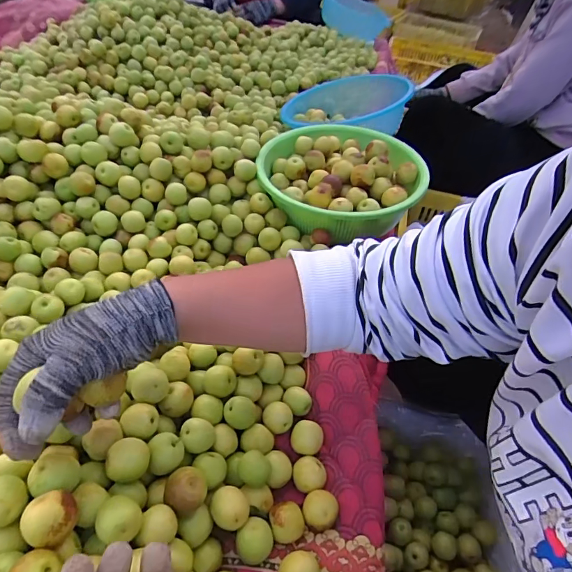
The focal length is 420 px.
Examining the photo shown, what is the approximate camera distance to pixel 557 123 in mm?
1016

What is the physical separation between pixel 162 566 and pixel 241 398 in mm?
179

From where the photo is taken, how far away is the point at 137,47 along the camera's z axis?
104.7cm

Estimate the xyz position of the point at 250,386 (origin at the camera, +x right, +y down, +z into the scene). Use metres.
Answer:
(-0.038, 0.108, 0.448)

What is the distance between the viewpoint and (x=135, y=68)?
3.335ft

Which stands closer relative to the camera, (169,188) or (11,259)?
(11,259)

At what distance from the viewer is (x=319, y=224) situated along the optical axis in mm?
603

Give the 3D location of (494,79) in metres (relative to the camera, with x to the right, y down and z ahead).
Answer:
(0.644, -0.637, 1.283)

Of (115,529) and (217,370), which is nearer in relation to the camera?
(115,529)

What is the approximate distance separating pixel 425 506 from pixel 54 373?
540 mm

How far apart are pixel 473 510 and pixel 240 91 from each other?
0.962 m

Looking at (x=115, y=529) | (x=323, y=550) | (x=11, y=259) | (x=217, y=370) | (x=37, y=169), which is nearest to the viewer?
(x=115, y=529)

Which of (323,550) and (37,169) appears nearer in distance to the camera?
(323,550)

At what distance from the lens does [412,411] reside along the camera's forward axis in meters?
0.635

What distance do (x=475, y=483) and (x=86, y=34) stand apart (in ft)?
4.303

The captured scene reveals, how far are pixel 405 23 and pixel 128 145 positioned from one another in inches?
83.87

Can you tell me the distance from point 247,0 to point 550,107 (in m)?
1.316

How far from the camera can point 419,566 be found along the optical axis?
529 mm

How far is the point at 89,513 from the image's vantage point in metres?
0.313

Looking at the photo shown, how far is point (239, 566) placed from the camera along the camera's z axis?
0.365 m

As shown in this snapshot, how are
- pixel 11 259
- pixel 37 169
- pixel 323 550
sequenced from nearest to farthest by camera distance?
pixel 323 550 → pixel 11 259 → pixel 37 169

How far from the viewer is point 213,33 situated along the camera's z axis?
1.197 metres

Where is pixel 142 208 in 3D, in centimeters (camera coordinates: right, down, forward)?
(-22.0, -11.8, 63.7)
